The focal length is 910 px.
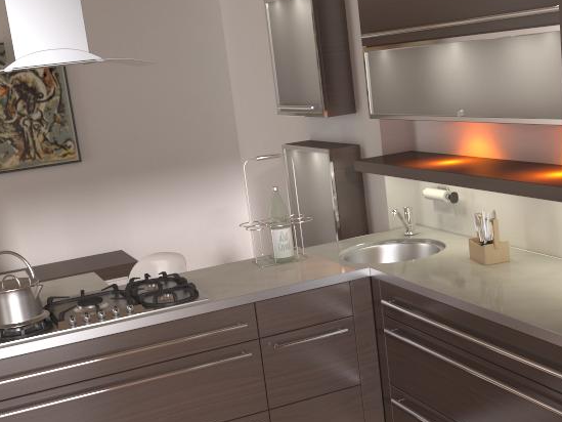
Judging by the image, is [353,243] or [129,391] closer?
[129,391]

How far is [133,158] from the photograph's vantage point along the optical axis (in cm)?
622

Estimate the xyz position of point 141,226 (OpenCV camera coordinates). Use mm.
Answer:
(-953, 112, 6286)

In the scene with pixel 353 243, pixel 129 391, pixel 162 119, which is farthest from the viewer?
pixel 162 119

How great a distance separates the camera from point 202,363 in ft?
10.9

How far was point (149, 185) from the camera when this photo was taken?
6.28 m

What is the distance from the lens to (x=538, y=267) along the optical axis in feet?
10.6

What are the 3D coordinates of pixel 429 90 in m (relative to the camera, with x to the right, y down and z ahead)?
(0.56, -0.45, 3.40)

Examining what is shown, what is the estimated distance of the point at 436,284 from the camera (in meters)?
3.18

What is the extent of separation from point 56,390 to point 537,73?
192cm

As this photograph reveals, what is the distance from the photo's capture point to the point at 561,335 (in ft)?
8.15

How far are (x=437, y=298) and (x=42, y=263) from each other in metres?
3.64

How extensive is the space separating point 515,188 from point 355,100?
146 cm

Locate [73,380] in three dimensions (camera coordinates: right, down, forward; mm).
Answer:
(-721, 590, 3163)

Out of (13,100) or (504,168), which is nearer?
(504,168)

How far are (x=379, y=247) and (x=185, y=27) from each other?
2856mm

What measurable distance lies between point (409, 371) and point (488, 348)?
588 millimetres

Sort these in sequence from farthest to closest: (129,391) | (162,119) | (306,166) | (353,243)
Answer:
(162,119), (306,166), (353,243), (129,391)

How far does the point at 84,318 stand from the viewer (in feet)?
10.5

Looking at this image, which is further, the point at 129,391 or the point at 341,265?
the point at 341,265

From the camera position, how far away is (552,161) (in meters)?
3.28

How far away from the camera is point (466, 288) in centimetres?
308

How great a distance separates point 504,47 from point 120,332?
1627mm
